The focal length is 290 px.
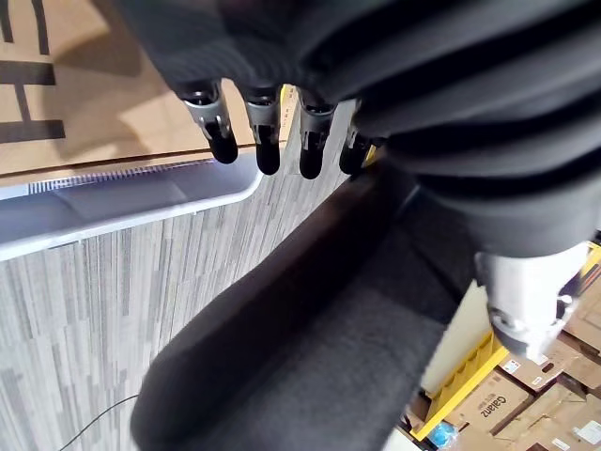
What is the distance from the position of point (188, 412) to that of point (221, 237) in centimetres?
115.8

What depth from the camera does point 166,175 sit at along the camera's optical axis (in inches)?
16.21

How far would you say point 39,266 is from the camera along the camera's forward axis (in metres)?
0.71

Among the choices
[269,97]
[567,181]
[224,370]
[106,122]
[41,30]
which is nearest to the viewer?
[567,181]

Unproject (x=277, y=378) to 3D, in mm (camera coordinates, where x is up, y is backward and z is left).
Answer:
(-34, -74, 7)

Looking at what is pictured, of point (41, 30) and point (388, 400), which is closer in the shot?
point (388, 400)

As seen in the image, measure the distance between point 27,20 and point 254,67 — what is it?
194 mm

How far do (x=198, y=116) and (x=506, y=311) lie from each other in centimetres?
13.6

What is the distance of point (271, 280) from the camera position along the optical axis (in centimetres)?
9.5

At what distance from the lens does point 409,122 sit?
0.06 m

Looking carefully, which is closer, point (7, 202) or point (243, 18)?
point (243, 18)

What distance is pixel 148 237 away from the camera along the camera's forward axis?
3.010ft

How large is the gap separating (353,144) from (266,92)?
4.3 centimetres

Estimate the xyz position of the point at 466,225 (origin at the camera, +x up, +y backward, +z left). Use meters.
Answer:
(0.004, -0.074, -0.040)

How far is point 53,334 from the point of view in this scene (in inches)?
32.90

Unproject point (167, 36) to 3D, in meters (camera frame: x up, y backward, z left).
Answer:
(0.051, -0.073, 0.034)

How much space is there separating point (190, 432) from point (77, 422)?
145.3 centimetres

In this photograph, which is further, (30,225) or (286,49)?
(30,225)

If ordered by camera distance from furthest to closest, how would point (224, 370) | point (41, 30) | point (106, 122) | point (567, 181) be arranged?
point (106, 122)
point (41, 30)
point (224, 370)
point (567, 181)

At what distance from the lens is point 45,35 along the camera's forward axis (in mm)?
177

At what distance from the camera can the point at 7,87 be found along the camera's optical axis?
0.17 m

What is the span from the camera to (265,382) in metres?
0.07

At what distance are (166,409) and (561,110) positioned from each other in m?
0.10
